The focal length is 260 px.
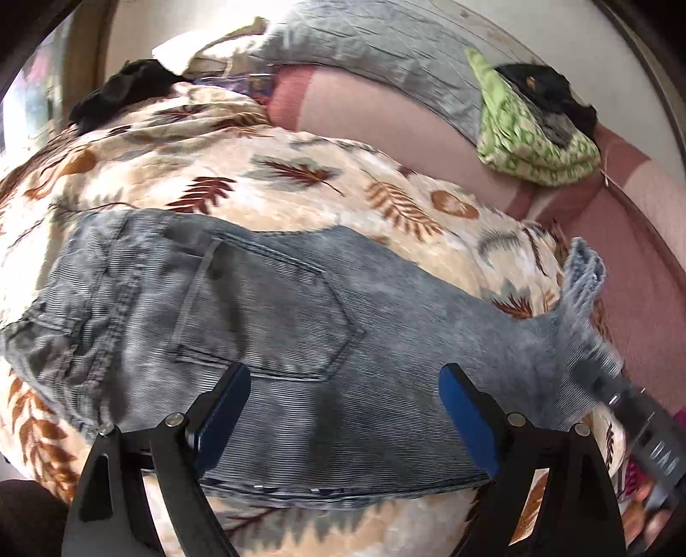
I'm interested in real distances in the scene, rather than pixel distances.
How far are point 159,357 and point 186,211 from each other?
0.631 ft

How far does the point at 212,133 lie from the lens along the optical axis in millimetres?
359

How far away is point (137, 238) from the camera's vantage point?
15.0cm

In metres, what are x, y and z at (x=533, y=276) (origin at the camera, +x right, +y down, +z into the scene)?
(0.373, -0.036, 0.414)

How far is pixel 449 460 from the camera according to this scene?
0.16m

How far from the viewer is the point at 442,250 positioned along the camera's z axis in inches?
13.03

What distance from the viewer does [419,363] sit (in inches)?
8.09

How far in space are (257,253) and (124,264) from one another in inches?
4.28

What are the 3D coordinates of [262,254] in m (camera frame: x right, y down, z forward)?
(-0.065, -0.033, 0.207)

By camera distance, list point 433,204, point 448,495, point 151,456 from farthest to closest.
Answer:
point 433,204 > point 448,495 > point 151,456

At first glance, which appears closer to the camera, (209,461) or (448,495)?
(209,461)

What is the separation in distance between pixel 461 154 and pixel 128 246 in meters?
0.69

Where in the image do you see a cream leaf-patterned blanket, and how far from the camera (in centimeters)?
[300, 180], 35.2 centimeters

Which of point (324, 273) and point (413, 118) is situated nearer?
point (324, 273)

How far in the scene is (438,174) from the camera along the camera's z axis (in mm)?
594

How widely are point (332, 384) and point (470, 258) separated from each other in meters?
0.27

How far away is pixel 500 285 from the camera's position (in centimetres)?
35.6

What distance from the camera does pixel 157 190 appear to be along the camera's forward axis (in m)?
0.24
